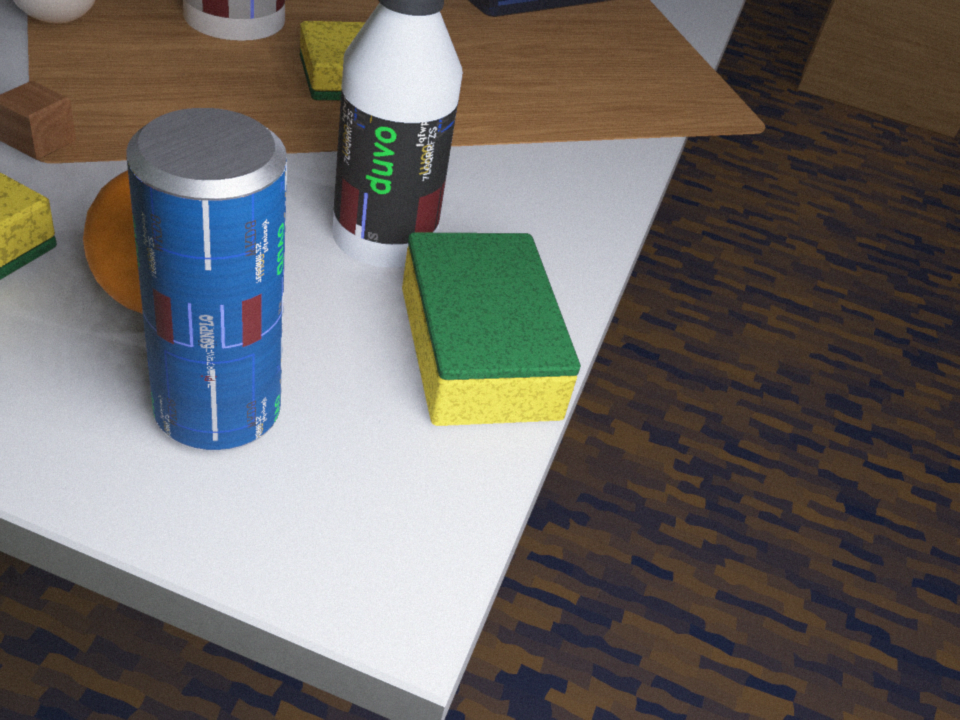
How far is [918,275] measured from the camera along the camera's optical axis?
1791 millimetres

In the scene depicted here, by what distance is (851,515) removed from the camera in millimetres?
1348

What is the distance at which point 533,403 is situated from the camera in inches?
17.38

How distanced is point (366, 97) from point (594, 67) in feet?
1.00

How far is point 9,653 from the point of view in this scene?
1028 mm

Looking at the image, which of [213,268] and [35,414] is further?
[35,414]

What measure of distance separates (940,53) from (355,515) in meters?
2.11

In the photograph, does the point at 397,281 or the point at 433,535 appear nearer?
the point at 433,535

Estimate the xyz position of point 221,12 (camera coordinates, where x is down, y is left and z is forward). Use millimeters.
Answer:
(-226, 168, 647)

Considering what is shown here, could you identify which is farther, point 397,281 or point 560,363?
point 397,281

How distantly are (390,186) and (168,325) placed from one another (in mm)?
155

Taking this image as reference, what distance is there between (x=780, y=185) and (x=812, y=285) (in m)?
0.31

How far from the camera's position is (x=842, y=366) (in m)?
1.57

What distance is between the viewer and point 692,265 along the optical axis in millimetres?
1706

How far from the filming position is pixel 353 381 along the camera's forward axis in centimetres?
45.4

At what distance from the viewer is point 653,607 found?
3.910 ft

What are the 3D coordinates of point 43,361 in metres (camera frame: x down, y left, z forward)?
(0.001, 0.190, 0.434)
